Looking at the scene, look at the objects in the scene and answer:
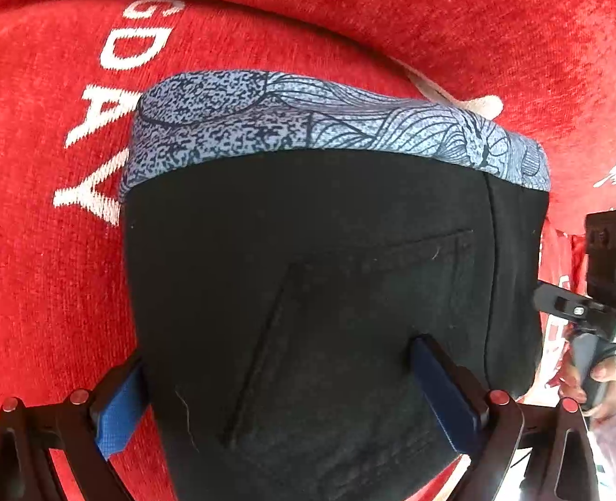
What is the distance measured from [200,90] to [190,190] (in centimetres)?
4.0

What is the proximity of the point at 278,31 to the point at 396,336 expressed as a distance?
6.24 inches

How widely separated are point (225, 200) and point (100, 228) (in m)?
0.056

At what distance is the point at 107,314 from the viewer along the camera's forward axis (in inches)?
3.65

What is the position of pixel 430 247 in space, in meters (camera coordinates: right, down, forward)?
(0.054, -0.001, 0.118)

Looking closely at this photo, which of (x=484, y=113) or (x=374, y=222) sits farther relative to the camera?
(x=484, y=113)

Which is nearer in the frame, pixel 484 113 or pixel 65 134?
pixel 65 134

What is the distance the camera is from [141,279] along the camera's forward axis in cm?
7.8

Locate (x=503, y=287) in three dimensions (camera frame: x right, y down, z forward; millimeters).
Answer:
(127, 24, 152)

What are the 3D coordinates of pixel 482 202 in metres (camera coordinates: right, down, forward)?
(0.100, -0.027, 0.140)

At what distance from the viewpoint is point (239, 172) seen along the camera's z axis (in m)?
0.085

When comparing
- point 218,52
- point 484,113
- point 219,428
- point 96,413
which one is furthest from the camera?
point 484,113

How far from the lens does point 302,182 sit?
9.2cm

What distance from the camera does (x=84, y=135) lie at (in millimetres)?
80

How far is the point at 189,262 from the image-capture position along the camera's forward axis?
79mm

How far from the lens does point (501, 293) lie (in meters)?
0.152

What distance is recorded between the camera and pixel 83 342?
0.286 ft

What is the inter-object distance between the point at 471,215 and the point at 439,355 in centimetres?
7.9

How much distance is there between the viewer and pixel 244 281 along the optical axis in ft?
0.274

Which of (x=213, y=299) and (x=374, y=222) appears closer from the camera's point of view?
(x=213, y=299)

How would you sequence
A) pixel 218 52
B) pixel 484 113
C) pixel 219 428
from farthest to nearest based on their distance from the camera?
pixel 484 113
pixel 218 52
pixel 219 428

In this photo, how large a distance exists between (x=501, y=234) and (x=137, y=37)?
0.225m

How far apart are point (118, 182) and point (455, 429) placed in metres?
0.151
